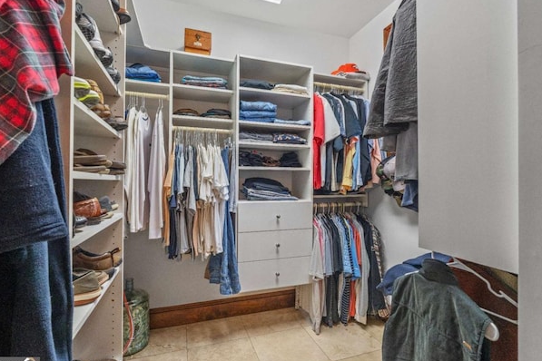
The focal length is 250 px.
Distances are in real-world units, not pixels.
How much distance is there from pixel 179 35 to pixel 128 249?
1.84 m

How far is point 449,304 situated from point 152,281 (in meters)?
2.07

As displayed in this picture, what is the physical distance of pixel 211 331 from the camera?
1.96 metres

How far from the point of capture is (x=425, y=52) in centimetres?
74

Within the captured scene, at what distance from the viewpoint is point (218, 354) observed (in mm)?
1698

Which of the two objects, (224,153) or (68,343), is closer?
(68,343)

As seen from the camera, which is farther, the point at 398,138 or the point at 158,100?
the point at 158,100

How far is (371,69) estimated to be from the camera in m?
2.34

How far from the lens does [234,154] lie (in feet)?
6.22

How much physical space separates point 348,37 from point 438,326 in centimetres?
275

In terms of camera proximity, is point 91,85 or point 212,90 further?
point 212,90

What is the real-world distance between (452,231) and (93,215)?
1230 millimetres

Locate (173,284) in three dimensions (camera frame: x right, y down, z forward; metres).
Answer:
(-0.82, 0.88, 2.08)

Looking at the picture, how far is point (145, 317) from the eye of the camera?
1806 millimetres

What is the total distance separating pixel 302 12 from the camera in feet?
7.24

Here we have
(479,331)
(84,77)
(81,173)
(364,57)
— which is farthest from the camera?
(364,57)

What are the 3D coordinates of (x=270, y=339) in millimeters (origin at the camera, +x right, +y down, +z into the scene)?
(-6, 1218, 1870)

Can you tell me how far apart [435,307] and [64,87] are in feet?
4.07

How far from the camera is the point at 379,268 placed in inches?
81.5

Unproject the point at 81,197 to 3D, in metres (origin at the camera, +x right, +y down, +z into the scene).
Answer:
(-0.81, 0.07, 1.05)

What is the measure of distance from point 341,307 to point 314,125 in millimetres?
1559

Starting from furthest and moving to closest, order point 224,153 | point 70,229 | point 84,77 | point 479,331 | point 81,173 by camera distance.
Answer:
1. point 224,153
2. point 84,77
3. point 81,173
4. point 70,229
5. point 479,331

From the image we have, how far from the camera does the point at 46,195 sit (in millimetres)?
450
